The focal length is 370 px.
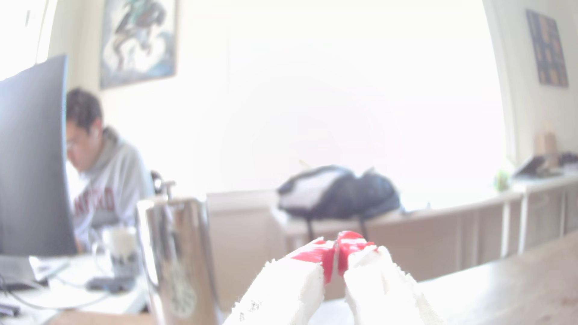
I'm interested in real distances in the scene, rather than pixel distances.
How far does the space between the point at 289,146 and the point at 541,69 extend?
1.472 m

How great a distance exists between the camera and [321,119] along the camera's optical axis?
138.7cm

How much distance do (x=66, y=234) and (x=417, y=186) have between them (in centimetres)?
131.1

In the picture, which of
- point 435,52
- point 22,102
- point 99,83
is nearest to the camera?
point 22,102

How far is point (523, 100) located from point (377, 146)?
2.916ft

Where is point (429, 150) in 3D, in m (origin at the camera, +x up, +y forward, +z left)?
(0.082, 1.476, -0.525)

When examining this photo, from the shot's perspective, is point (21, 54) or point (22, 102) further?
point (21, 54)

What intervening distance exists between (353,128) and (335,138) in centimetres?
8.0

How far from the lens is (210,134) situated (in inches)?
52.01

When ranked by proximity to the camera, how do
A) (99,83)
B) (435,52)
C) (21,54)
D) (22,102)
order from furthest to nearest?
1. (435,52)
2. (99,83)
3. (21,54)
4. (22,102)

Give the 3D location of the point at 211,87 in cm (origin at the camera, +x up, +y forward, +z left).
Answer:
(30.7, 130.9, 33.8)

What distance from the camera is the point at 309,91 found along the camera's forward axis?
53.98 inches

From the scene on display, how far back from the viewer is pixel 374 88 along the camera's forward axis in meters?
1.414

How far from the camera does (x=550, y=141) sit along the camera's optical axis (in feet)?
5.239

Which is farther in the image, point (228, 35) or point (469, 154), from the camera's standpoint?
point (469, 154)

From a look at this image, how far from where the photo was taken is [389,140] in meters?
1.441

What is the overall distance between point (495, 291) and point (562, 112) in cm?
174.9

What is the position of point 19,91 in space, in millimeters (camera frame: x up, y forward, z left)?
(149, 467, 533)

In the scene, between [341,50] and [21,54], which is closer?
[21,54]

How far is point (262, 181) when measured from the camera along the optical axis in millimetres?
1366

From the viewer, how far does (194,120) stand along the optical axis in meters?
1.308

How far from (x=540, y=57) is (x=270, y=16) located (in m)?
1.479

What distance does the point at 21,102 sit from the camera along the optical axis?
471mm
